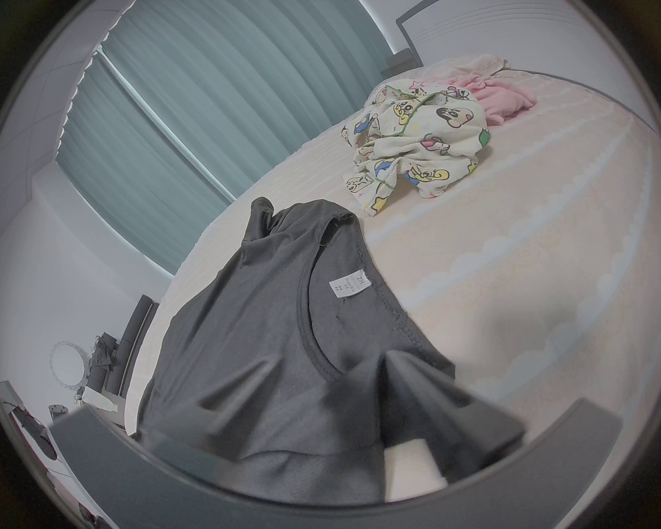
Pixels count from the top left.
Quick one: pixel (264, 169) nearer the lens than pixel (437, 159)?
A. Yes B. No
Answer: B
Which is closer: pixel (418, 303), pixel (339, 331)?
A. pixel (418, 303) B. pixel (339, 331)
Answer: A
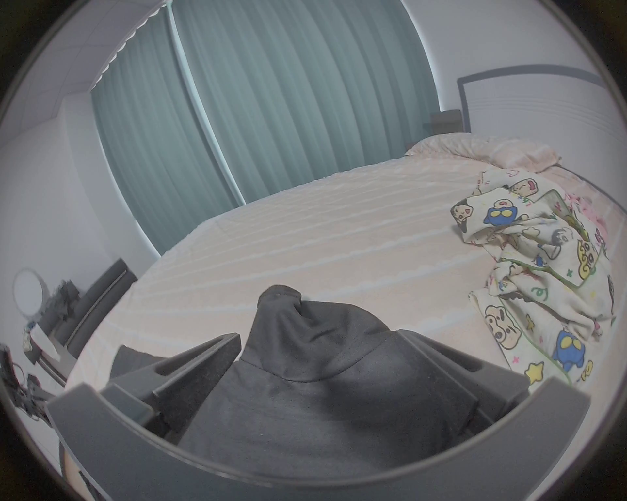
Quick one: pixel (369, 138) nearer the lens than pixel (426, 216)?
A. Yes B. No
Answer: B
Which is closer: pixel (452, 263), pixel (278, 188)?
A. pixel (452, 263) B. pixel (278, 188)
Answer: A
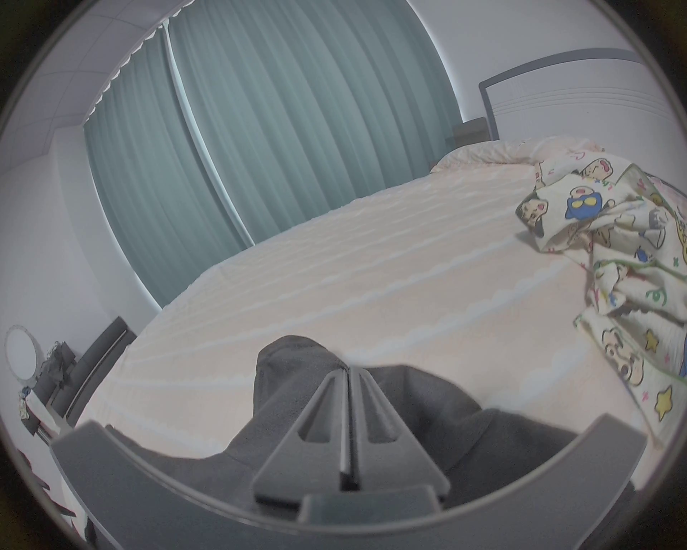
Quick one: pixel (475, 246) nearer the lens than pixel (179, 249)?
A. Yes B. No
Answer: A
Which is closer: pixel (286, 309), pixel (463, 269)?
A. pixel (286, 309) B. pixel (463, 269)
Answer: B
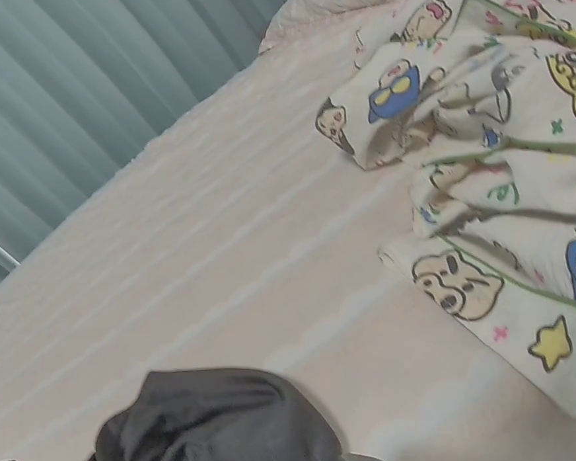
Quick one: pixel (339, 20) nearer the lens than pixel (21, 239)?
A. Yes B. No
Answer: A
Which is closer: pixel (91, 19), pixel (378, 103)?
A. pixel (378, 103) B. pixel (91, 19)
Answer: A
